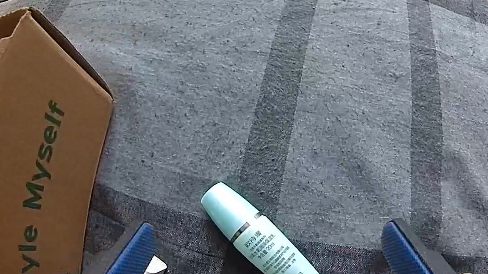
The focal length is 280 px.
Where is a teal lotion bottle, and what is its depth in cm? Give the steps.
Pixel: (249, 230)
Edges: (245, 257), (275, 226)
Size in the image = √((275 - 245)² + (257 - 226)²) = 43 px
Actual size ≈ 2.5 cm
Depth = focal length × actual size / size in the image = 280 × 2.5 / 43 = 16.3 cm
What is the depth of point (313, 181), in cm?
17.5
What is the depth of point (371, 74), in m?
0.20
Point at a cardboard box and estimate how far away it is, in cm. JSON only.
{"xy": [32, 127], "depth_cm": 11.0}
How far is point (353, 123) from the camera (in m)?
0.19
